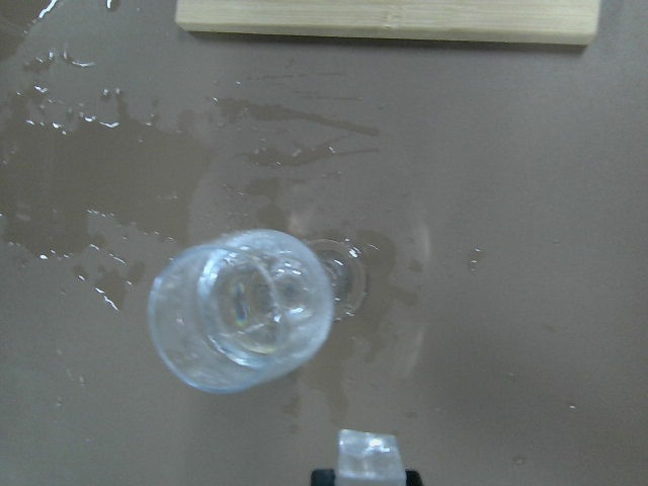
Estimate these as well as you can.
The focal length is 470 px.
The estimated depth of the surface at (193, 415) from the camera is four hundred fifteen millimetres.
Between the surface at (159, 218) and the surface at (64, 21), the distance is two hundred seventeen millimetres.
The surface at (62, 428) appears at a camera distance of four hundred forty-eight millimetres.
